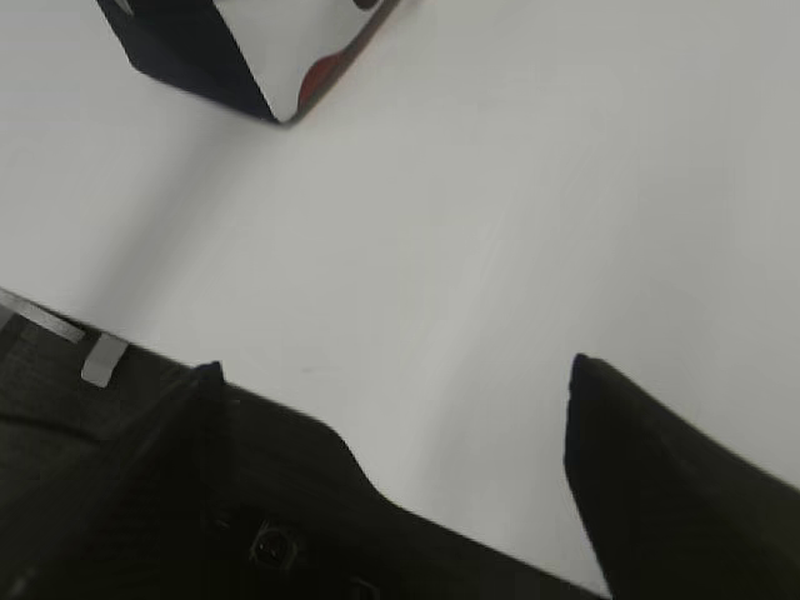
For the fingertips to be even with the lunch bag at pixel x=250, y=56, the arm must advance 304 millimetres.
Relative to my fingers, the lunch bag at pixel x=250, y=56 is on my left.
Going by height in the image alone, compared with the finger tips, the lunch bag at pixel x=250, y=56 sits higher.
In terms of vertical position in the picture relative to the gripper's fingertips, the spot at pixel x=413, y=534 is further down.
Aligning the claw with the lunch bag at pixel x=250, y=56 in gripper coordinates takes 84 millimetres to the left and 40 millimetres up.
